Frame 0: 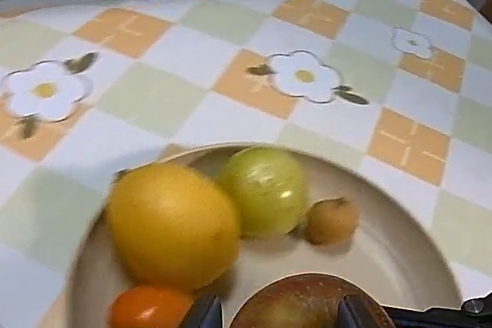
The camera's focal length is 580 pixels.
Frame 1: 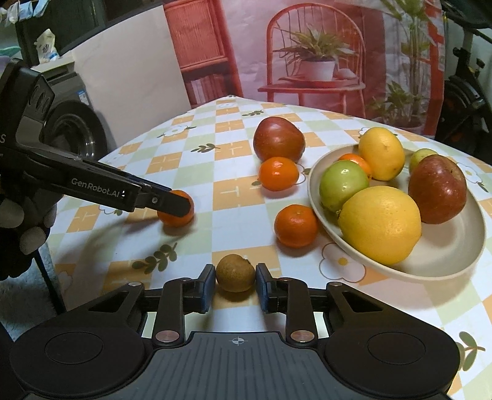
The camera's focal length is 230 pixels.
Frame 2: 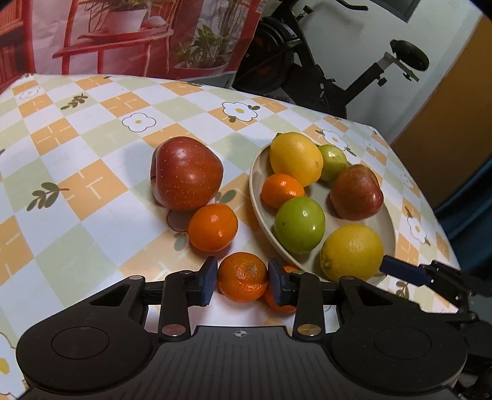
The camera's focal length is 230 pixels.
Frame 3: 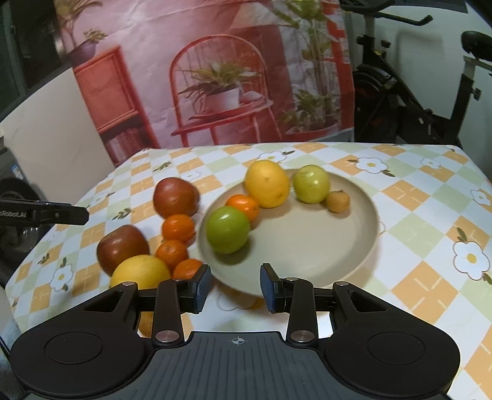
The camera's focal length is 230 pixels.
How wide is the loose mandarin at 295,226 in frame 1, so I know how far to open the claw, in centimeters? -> 3.5
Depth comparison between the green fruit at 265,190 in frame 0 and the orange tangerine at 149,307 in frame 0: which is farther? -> green fruit
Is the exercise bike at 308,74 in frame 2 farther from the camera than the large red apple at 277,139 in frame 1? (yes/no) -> yes
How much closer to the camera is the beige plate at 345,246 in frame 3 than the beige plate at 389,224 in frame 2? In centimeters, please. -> 3.8
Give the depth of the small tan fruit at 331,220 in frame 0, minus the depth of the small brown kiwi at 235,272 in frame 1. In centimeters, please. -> 17.3
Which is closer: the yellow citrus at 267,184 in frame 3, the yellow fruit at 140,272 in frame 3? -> yellow fruit
